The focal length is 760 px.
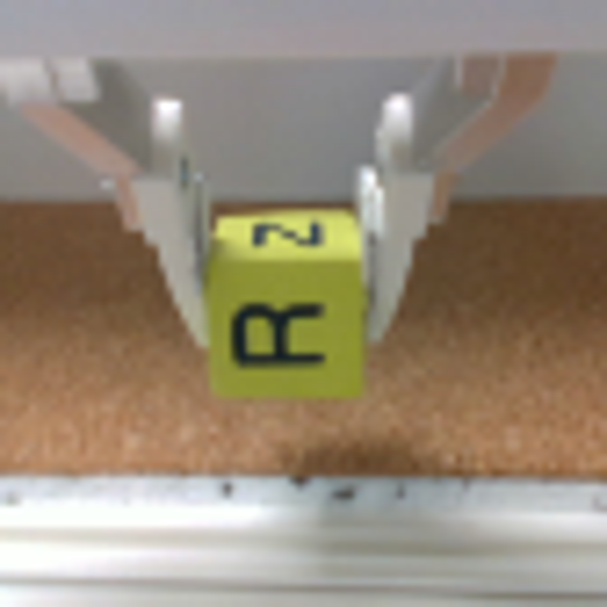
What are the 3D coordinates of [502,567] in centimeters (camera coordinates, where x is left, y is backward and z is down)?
(-5.1, -20.3, 7.0)

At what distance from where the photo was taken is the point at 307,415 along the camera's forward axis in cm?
25.3

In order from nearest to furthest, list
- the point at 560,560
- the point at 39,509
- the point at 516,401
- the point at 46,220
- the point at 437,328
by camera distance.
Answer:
the point at 560,560 → the point at 39,509 → the point at 516,401 → the point at 437,328 → the point at 46,220

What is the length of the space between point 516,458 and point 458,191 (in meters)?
0.301

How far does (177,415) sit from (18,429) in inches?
1.99

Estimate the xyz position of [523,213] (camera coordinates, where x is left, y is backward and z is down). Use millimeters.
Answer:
(-131, -470, -57)

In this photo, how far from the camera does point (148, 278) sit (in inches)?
14.83

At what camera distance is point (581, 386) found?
267 millimetres

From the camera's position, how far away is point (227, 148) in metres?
0.497

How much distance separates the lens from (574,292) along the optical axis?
34.9 centimetres

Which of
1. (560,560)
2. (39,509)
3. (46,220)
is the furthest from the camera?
(46,220)

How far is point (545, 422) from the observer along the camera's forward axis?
246 millimetres

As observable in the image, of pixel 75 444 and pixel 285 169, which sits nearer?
pixel 75 444

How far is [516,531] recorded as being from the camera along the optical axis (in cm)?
21.5

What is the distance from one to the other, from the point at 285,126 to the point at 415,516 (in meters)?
0.325

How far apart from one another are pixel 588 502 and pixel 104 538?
0.139 m

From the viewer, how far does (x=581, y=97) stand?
0.479 m

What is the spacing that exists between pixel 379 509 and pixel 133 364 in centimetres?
11.5

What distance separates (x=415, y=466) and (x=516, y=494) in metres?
0.030

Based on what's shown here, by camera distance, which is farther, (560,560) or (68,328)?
(68,328)

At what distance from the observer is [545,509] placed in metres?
0.223

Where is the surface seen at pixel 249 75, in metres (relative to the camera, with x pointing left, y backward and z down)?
(0.039, -0.479, -0.144)
